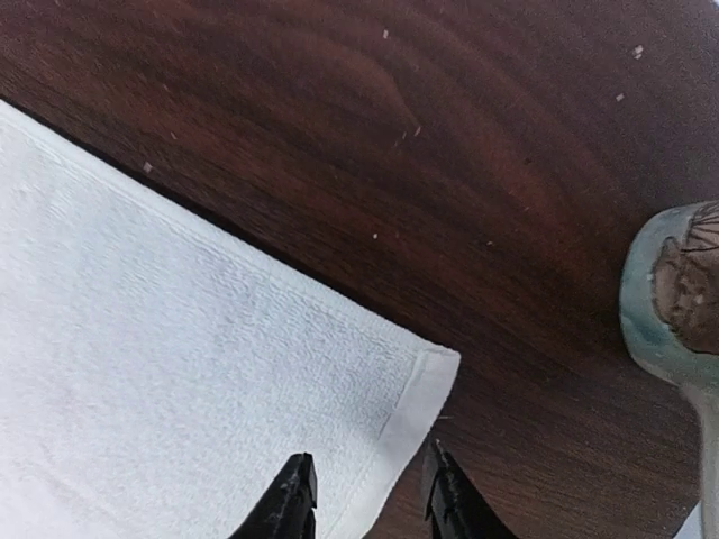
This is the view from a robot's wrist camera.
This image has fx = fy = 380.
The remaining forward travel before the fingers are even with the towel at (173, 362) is 1 in.
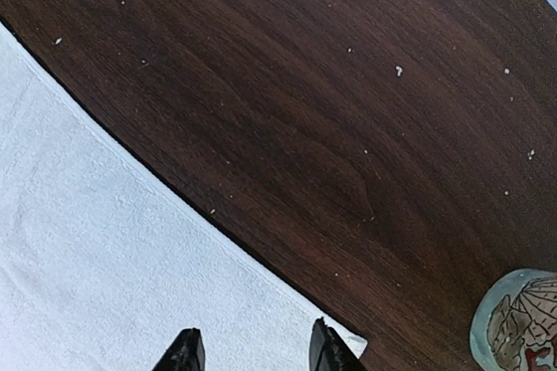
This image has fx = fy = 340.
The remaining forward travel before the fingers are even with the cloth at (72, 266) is 3 in.
